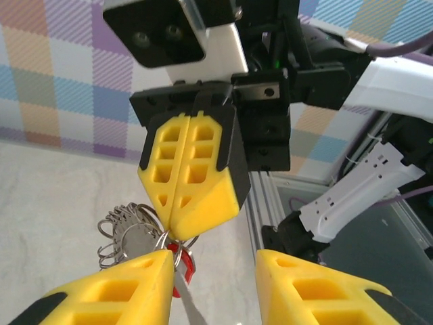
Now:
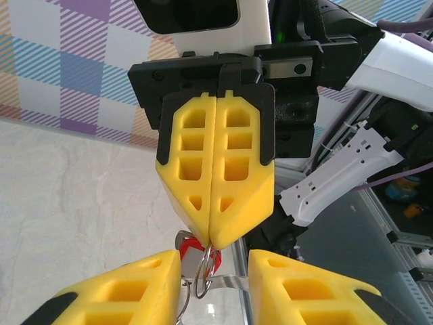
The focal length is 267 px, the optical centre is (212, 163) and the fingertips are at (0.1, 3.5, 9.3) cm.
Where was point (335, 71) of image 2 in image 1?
[326, 93]
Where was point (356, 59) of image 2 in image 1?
[345, 82]
